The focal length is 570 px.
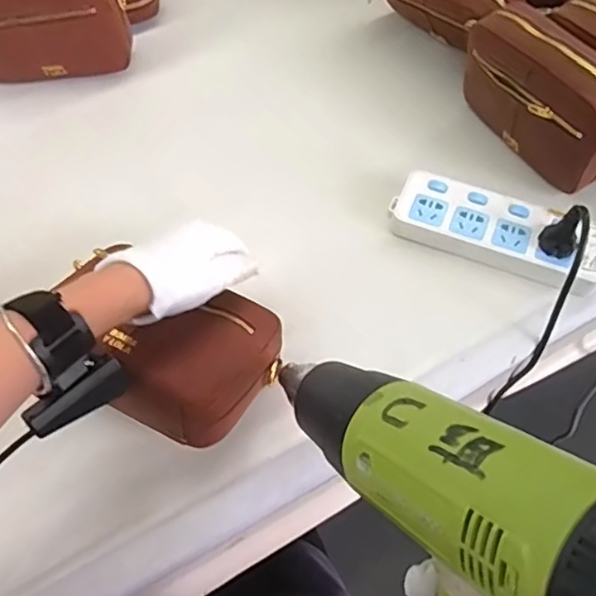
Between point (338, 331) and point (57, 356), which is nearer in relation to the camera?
point (57, 356)

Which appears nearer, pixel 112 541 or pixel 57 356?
pixel 57 356

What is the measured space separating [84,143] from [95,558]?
0.46 meters

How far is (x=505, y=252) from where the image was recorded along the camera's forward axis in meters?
0.53

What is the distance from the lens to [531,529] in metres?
0.21

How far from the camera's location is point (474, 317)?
54.2 centimetres

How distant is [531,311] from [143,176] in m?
0.44

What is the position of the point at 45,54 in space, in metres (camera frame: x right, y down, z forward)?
(-0.298, -0.288, 0.677)

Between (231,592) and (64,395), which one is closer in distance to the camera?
(64,395)

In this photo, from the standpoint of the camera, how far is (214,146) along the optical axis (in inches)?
25.69

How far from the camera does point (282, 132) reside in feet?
2.17

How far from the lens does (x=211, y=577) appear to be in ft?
1.76

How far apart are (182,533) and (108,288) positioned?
0.674 feet

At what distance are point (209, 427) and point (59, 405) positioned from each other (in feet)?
0.35

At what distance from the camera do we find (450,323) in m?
0.55

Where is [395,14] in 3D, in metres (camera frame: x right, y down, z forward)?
(0.130, -0.379, 0.755)

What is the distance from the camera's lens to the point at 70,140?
68.0 centimetres

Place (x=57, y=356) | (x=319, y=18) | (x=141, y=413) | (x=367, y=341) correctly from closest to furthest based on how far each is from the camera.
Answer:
(x=57, y=356)
(x=141, y=413)
(x=367, y=341)
(x=319, y=18)

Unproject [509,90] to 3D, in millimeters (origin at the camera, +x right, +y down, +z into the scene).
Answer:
(212, -208, 565)

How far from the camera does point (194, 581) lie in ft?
1.75

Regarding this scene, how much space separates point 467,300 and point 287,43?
424 millimetres

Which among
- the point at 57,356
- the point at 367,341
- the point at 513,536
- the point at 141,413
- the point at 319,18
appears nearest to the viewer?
the point at 513,536

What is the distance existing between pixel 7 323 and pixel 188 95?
17.29 inches
